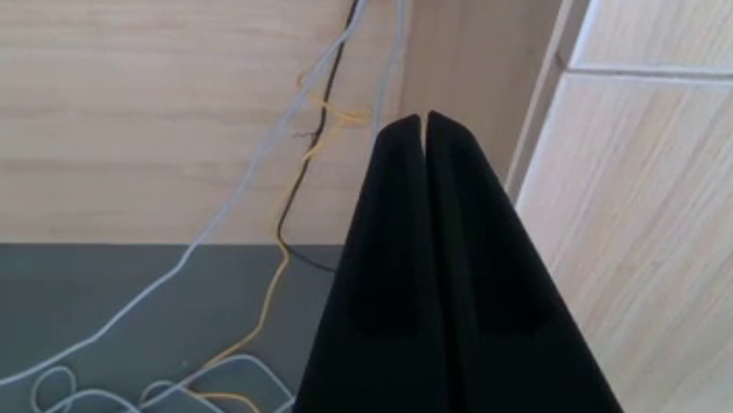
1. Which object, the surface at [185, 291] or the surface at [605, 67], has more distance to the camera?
surface at [185, 291]
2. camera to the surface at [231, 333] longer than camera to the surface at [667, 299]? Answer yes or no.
yes
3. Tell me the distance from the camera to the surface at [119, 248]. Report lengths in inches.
48.9
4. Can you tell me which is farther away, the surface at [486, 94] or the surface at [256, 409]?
surface at [256, 409]
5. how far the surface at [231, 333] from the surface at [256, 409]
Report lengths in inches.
5.4
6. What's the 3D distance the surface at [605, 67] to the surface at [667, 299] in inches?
10.4
